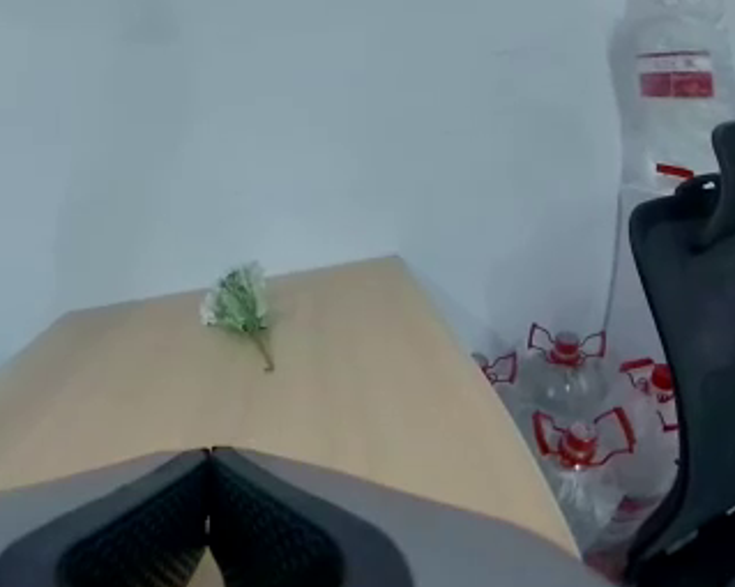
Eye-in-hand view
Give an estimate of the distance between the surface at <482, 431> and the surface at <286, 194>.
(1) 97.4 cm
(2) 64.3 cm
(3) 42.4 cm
2
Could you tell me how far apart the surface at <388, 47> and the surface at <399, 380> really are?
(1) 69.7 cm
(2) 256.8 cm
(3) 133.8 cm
1
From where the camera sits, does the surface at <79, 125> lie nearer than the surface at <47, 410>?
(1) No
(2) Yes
1
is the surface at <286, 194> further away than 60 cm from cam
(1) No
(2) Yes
2
